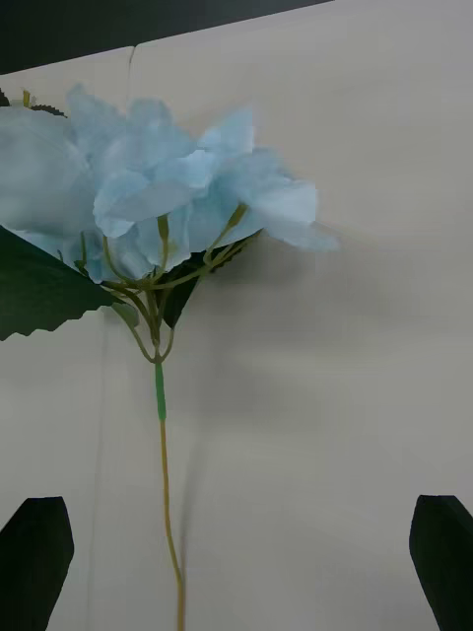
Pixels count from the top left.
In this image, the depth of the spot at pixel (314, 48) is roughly 0.22 m.
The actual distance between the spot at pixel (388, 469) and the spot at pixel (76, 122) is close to 0.21 m.
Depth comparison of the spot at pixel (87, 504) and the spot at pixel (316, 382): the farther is the spot at pixel (87, 504).
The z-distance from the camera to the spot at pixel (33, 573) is 0.08 m.
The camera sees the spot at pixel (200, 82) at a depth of 0.24 m.
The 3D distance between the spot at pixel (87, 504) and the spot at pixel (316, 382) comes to 0.17 m.
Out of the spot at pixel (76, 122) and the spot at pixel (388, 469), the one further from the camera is the spot at pixel (388, 469).
